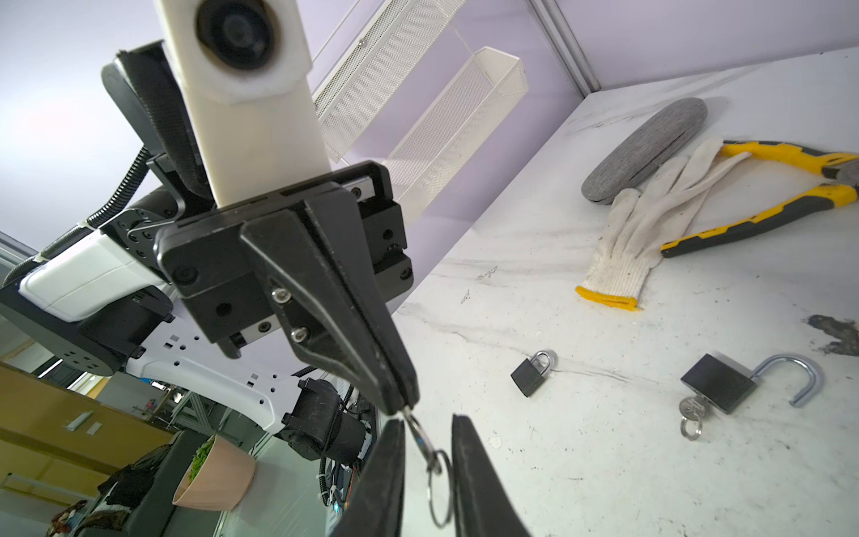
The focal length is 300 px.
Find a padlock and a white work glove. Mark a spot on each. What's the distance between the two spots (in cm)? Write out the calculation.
Padlock: pixel (529, 377), depth ≈ 34.2 cm
White work glove: pixel (651, 217), depth ≈ 33.1 cm
Offset across the image ≈ 21.3 cm
Depth offset = 34.2 − 33.1 = 1.1 cm
Straight-line distance = √(offset across the image² + depth offset²) = √(21.3² + 1.1²) = 21.3 cm
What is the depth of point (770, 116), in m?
0.322
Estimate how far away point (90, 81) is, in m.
0.507
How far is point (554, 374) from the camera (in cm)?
33.3
